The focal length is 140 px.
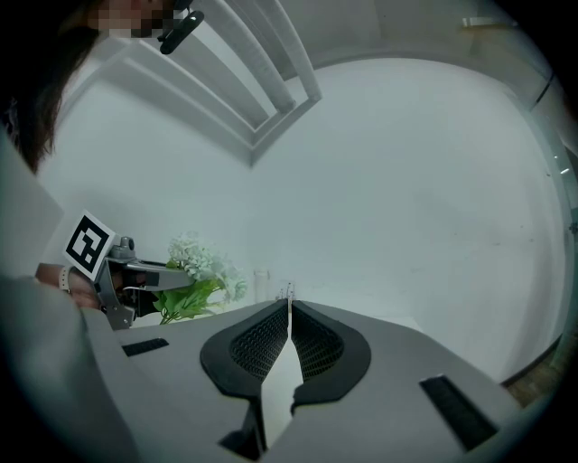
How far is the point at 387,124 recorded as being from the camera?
0.497 metres

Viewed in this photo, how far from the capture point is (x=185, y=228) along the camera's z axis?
1.524ft

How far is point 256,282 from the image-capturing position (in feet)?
2.087

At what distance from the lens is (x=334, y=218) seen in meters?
0.572

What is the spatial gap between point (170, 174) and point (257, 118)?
80.7 cm

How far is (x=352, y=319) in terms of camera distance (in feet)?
0.218

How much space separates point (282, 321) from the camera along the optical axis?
8.9cm

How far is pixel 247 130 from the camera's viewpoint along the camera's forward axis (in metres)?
0.844

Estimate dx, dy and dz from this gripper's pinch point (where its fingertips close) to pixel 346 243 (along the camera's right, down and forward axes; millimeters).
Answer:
(238, -1, 429)

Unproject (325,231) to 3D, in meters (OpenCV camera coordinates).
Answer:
(0.154, 0.004, 0.581)

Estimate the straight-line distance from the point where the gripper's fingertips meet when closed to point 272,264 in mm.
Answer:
588

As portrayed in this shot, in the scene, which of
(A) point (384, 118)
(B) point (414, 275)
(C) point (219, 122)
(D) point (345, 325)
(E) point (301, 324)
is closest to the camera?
(D) point (345, 325)

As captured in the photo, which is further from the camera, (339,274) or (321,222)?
(321,222)

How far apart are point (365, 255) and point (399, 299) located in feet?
0.735

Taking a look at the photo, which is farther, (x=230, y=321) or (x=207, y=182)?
(x=207, y=182)

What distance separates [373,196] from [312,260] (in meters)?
0.377

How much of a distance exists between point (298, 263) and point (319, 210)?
10.30 inches

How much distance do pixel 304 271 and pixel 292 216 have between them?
0.268 meters

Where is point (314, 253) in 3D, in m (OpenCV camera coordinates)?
(0.108, 0.100, 0.589)

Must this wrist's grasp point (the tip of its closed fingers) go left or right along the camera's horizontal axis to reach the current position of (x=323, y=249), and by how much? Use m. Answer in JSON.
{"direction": "right", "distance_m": 0.152}

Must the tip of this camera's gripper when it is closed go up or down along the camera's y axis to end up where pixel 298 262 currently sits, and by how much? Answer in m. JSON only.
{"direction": "down", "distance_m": 0.093}

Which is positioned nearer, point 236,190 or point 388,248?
point 388,248

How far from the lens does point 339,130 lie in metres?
0.610

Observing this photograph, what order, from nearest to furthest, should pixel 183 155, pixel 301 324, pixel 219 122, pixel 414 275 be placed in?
pixel 301 324 < pixel 414 275 < pixel 183 155 < pixel 219 122

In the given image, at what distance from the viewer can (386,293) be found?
0.433m

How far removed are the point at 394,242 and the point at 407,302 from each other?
0.240 meters

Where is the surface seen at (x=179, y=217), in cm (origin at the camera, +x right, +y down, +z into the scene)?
(-43.0, -5.2, 44.3)
